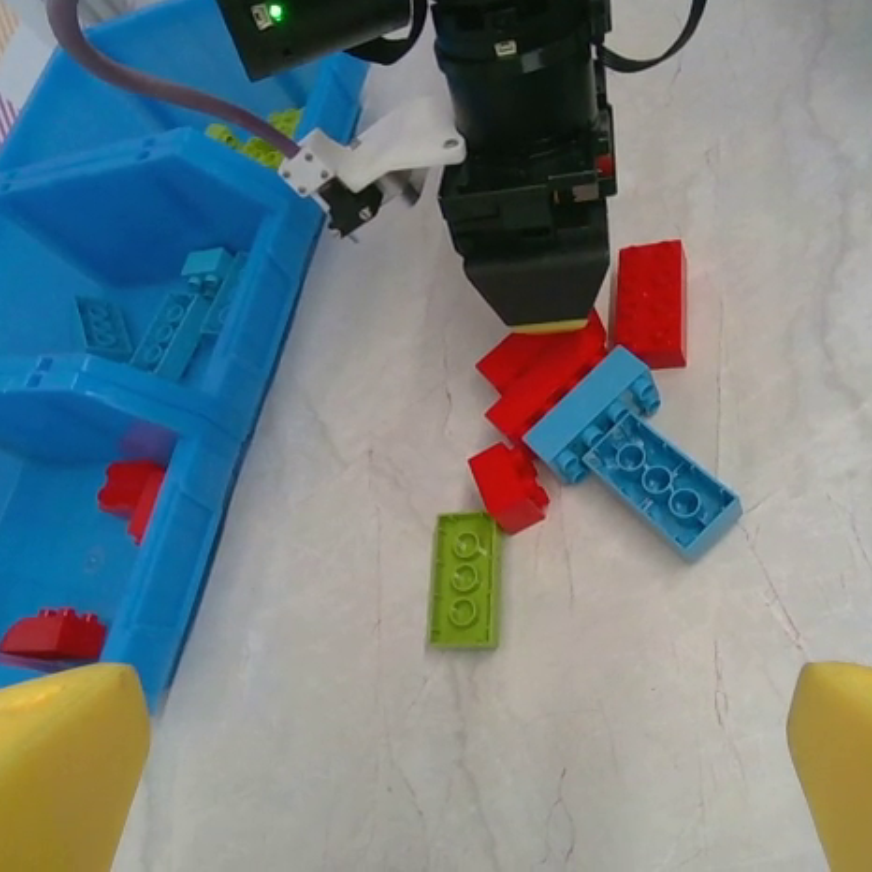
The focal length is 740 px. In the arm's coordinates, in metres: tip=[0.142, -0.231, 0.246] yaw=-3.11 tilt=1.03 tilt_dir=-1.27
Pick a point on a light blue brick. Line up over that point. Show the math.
Light blue brick: pixel (618, 386)
Spot straight below the gripper: (714, 789)
Gap right in the image: about -0.011 m
Gap up in the image: about 0.163 m
Image right, in the arm's axes = (cos(yaw), sin(yaw)) = (cos(-3.11), sin(-3.11)) = (-1.000, -0.032)
Image up, in the arm's axes = (-sin(yaw), cos(yaw)) = (0.032, -1.000)
Move = gap right * image right + gap up * image up = -0.011 * (-1.000, -0.032) + 0.163 * (0.032, -1.000) = (0.016, -0.163) m
Target = tip + move = (0.142, -0.231) + (0.016, -0.163) = (0.158, -0.394) m
Distance to move = sqrt(0.016^2 + (-0.163)^2) = 0.164 m
Already lined up (within 0.02 m)? 0.164 >= 0.02, so no
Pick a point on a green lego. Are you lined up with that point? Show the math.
Green lego: pixel (465, 590)
Spot straight below the gripper: (714, 789)
Gap right in the image: about -0.095 m
Gap up in the image: about 0.086 m
Image right, in the arm's axes = (cos(yaw), sin(yaw)) = (cos(-3.11), sin(-3.11)) = (-1.000, -0.032)
Image up, in the arm's axes = (-sin(yaw), cos(yaw)) = (0.032, -1.000)
Move = gap right * image right + gap up * image up = -0.095 * (-1.000, -0.032) + 0.086 * (0.032, -1.000) = (0.098, -0.083) m
Target = tip + move = (0.142, -0.231) + (0.098, -0.083) = (0.240, -0.314) m
Distance to move = sqrt(0.098^2 + (-0.083)^2) = 0.128 m
Lined up (within 0.02 m)? 0.128 >= 0.02, so no
